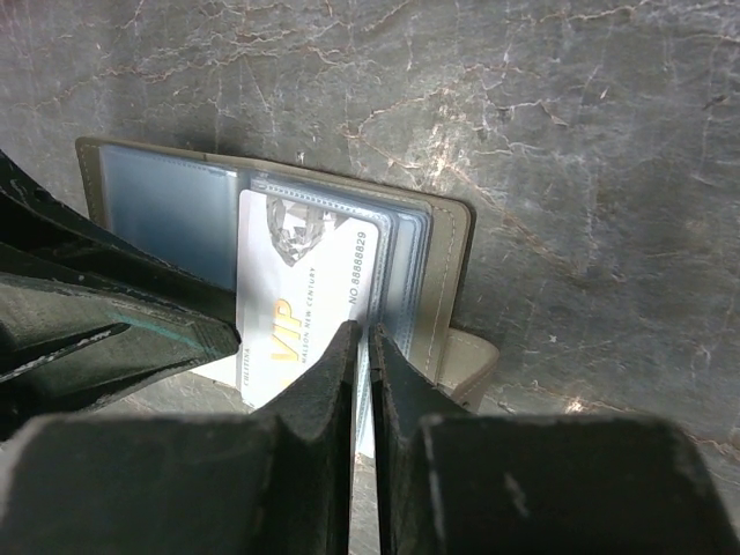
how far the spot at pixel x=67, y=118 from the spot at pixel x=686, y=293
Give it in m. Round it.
0.26 m.
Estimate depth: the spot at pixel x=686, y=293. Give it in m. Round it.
0.11 m.
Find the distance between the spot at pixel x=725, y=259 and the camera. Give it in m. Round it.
0.11 m.
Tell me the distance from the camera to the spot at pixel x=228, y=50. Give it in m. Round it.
0.16 m.
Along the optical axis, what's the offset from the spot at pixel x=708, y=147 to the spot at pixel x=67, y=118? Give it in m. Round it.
0.12 m.
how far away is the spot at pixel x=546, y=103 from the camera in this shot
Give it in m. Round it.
0.12 m.
